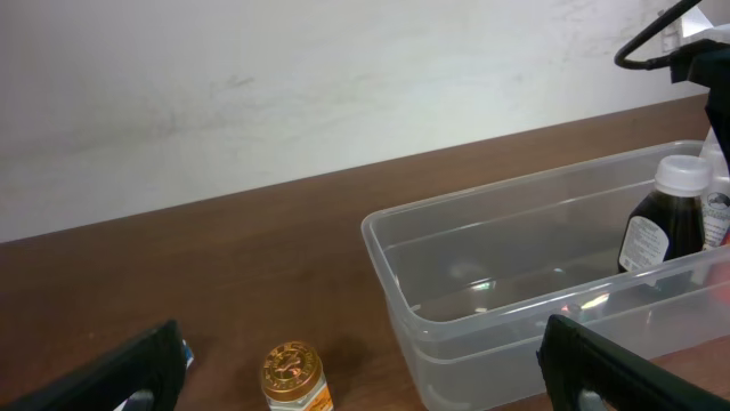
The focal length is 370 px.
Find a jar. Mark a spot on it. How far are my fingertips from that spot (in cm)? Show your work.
Where the fingertips would meet: pixel (362, 337), depth ~ 9.5 cm
Jar: pixel (294, 388), depth ~ 22.7 cm
Forward = object depth - fingertip depth = 22.7 - 9.5 = 13.2 cm
Right of the fingertips ~ -4.3 cm
Down from the fingertips ~ 7.8 cm
Straight-line distance = sqrt(forward**2 + right**2 + down**2) = sqrt(13.2**2 + (-4.3)**2 + 7.8**2) = 15.9 cm
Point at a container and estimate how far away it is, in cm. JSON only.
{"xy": [495, 252], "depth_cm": 33.9}
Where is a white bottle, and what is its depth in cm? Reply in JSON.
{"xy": [711, 201], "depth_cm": 27.5}
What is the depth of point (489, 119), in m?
0.66
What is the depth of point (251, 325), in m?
0.35
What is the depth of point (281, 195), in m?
0.58
